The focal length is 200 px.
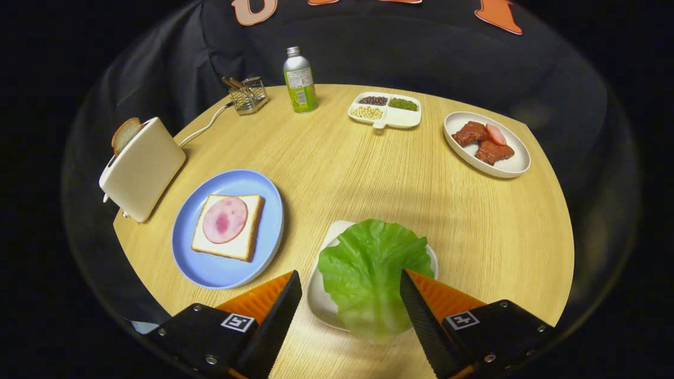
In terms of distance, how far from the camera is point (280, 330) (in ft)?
0.265

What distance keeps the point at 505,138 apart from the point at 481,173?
0.595 feet

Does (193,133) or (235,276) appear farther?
(193,133)

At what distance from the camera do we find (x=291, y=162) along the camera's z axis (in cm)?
34.7

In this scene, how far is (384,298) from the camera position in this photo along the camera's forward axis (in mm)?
132

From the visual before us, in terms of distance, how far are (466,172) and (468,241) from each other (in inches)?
5.58

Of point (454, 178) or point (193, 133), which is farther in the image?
point (193, 133)

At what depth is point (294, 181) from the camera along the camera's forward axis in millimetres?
317

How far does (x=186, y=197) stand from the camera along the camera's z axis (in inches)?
12.65

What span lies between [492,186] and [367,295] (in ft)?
0.943

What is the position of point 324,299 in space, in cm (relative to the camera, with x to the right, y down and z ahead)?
(-1.6, 13.9, 18.6)

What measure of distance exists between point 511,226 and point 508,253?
0.051 meters

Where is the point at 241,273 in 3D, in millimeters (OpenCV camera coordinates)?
(-125, 120, 210)

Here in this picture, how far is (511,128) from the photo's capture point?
1.227ft

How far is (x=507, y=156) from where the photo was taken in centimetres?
28.0

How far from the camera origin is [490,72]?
13.62 inches
